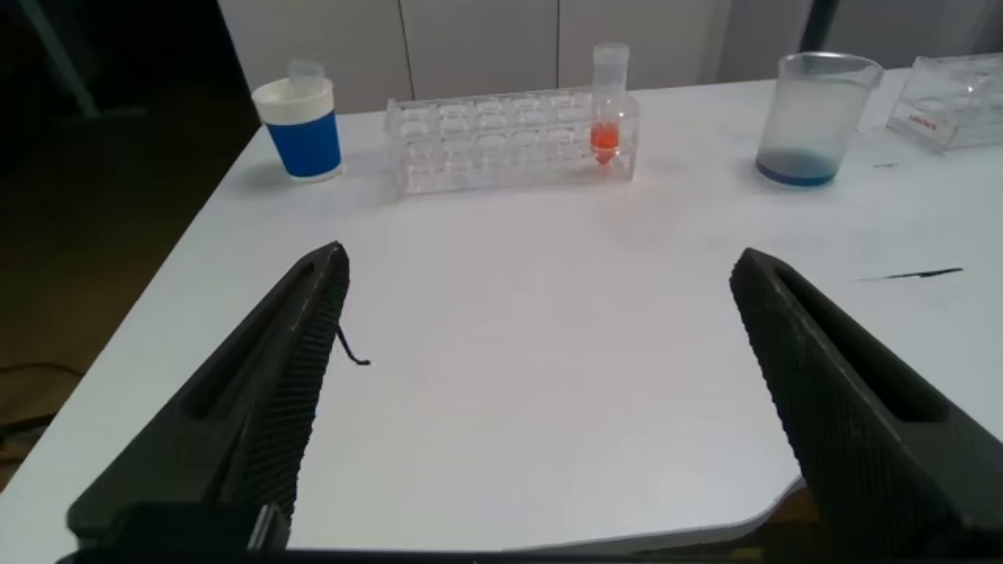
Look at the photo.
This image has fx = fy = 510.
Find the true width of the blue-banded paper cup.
6.4cm

